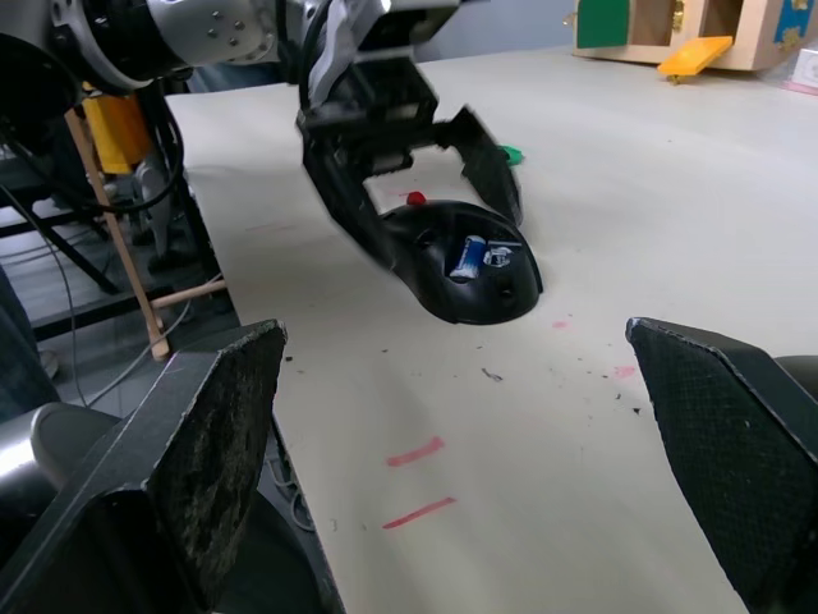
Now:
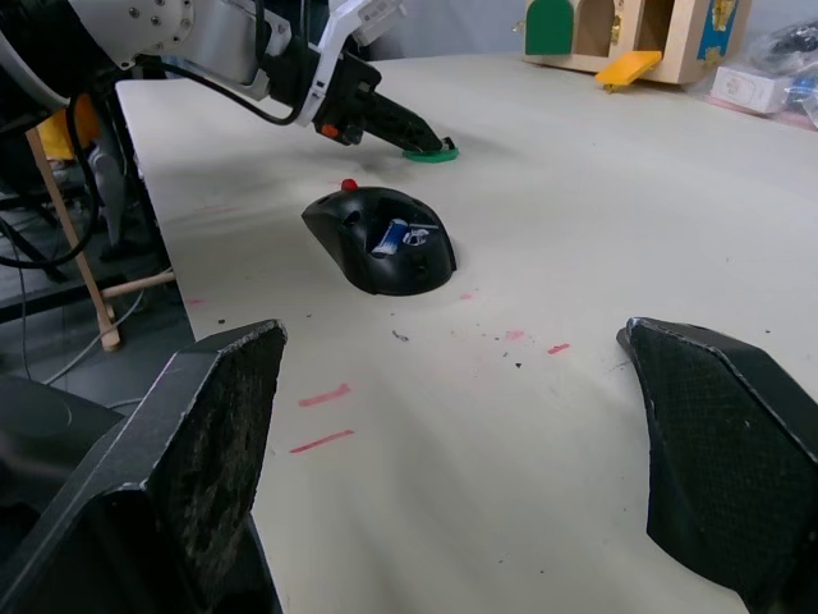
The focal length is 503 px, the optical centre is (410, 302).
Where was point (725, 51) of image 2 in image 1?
[805, 32]
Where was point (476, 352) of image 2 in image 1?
[582, 394]
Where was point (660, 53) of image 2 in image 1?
[730, 38]
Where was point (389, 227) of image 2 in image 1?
[465, 245]
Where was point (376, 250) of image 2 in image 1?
[455, 273]
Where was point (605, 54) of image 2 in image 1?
[666, 43]
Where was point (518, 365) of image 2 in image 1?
[636, 410]
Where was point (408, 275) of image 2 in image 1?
[492, 301]
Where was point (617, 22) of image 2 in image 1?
[680, 7]
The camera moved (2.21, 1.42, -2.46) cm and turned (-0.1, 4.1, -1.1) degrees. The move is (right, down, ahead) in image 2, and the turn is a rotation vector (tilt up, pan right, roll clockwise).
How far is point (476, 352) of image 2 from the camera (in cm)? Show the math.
In image 1: (582, 394)
Lens distortion: small
Without the rotation = (582, 394) rotated by (0.1, -4.1, 1.1) degrees = (541, 394)
Disparity in x = 541 - 476 = 65 px
Pixels from centre = 541 - 410 = 131 px
Depth = (focal length * move right - pixels from centre * move ahead) / disparity = (503 * 2.21 - 131 * (-2.46)) / 65 = (1111.63 - (-322.26)) / 65 = 1433.89 / 65 = 22.1 cm
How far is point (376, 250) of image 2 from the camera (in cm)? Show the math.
In image 1: (455, 273)
Lens distortion: small
Without the rotation = (455, 273) rotated by (0.1, -4.1, 1.1) degrees = (419, 273)
Disparity in x = 419 - 376 = 43 px
Pixels from centre = 419 - 410 = 9 px
Depth = (focal length * move right - pixels from centre * move ahead) / disparity = (503 * 2.21 - 9 * (-2.46)) / 43 = (1111.63 - (-22.14)) / 43 = 1133.77 / 43 = 26.4 cm
